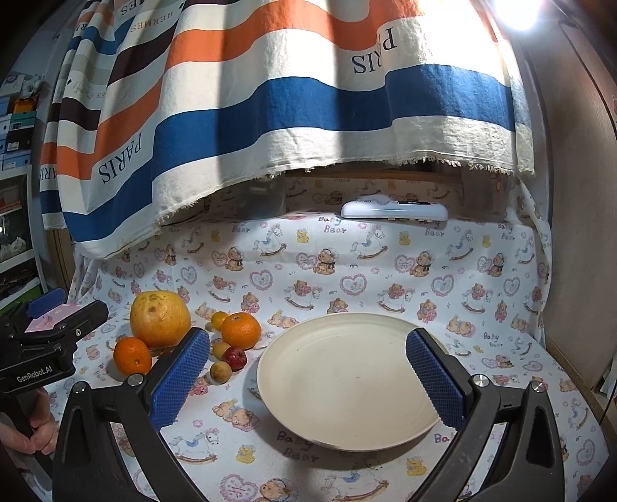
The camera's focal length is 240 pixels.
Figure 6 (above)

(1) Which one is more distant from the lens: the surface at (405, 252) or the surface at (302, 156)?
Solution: The surface at (405, 252).
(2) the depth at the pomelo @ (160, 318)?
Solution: ~0.229 m.
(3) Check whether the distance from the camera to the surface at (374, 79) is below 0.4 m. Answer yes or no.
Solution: Yes.
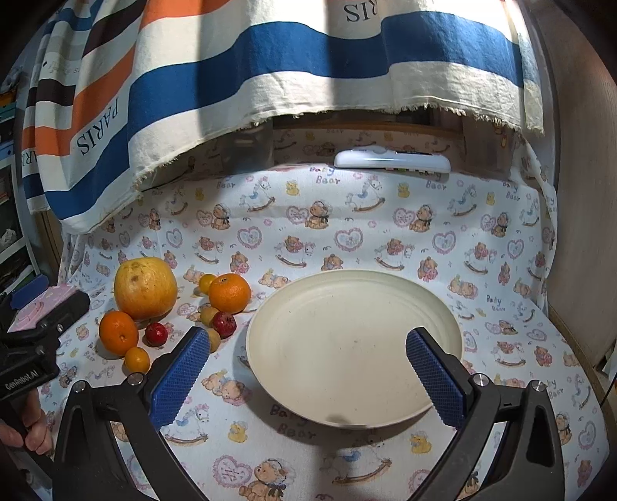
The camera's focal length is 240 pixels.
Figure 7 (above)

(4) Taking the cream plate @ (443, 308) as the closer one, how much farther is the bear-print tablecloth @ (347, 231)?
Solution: ~0.083 m.
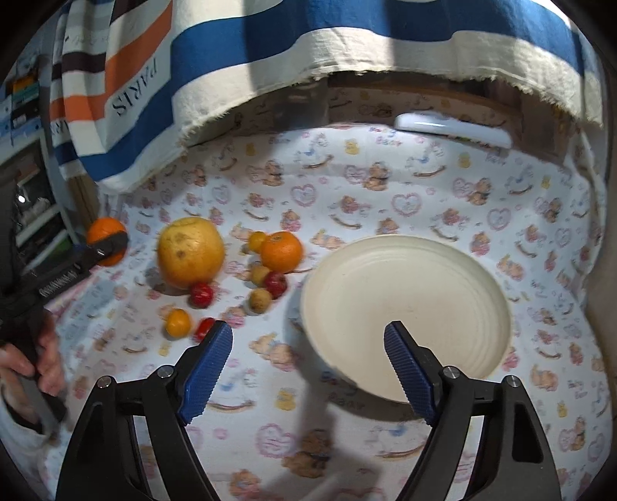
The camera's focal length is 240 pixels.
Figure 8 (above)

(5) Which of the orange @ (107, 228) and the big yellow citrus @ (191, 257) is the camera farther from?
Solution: The big yellow citrus.
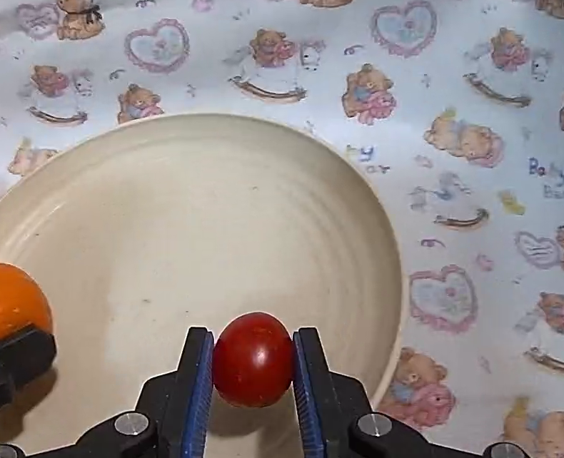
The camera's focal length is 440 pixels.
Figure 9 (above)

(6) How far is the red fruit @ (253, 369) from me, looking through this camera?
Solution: ~0.108 m.
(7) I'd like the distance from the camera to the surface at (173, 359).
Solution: ~0.154 m.
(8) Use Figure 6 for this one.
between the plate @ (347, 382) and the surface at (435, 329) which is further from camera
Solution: The surface at (435, 329).
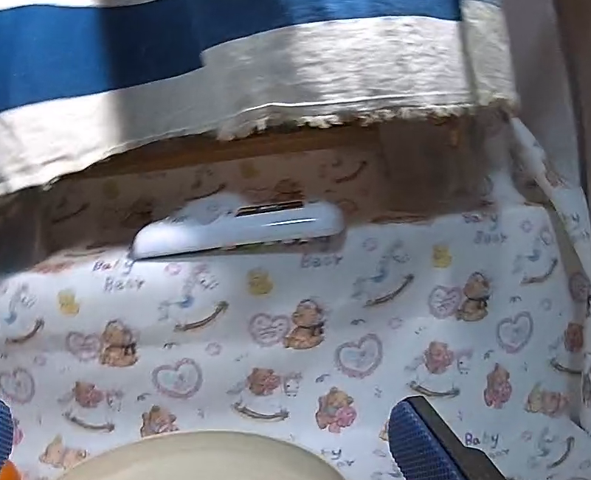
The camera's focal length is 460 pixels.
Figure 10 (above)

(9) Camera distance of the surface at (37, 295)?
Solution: ~0.278 m.
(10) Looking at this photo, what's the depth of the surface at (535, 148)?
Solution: ~0.319 m.
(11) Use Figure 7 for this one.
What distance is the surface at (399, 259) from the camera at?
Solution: ~0.299 m.
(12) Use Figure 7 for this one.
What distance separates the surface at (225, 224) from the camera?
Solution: ~0.308 m.
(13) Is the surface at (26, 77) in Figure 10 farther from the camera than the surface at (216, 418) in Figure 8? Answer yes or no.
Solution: Yes.
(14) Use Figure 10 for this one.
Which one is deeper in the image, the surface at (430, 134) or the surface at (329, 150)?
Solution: The surface at (329, 150).
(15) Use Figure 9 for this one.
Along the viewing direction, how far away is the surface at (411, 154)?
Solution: ~0.229 m.
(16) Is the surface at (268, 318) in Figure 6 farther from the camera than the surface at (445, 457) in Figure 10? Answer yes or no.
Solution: Yes.
